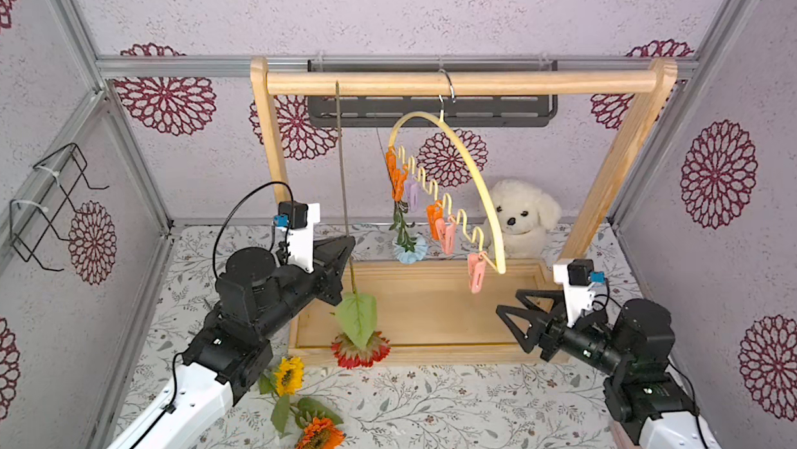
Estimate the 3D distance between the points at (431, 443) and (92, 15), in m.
1.006
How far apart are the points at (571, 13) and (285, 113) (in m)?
0.597
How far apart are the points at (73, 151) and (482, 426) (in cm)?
89.7
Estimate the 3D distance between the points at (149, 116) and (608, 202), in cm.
93.7
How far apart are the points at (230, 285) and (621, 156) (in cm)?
57.6
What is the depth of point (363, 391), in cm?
94.7
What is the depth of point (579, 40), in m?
0.929
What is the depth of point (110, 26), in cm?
89.8
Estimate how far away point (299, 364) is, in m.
0.945
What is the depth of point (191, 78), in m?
0.985
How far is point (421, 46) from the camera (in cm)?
93.8
